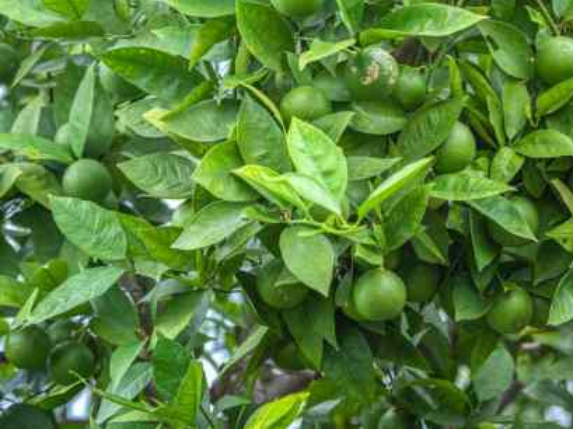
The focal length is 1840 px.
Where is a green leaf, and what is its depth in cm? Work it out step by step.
Location: (422, 23)
Endpoints: (362, 32), (482, 16)
Span in the image = sqrt((482 - 362)^2 + (32 - 16)^2) = 121 px
Real span ≈ 9.0 cm
Depth = focal length * real span / span in the image = 1840 * 9.0 / 121 = 136.9 cm
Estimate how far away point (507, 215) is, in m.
1.38
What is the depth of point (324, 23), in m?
1.42
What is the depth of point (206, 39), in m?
1.38
